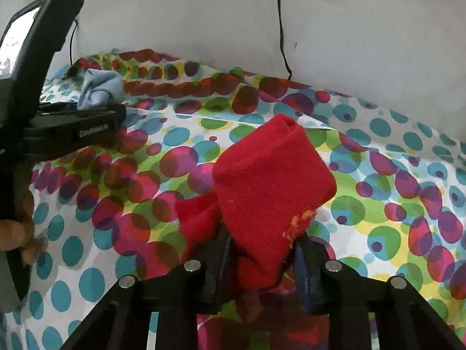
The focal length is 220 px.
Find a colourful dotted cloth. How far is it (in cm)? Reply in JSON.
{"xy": [405, 210], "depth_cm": 13.5}
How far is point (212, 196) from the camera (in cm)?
12.6
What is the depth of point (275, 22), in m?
0.183
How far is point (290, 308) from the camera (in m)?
0.100
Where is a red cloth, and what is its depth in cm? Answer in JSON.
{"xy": [272, 181], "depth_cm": 9.0}
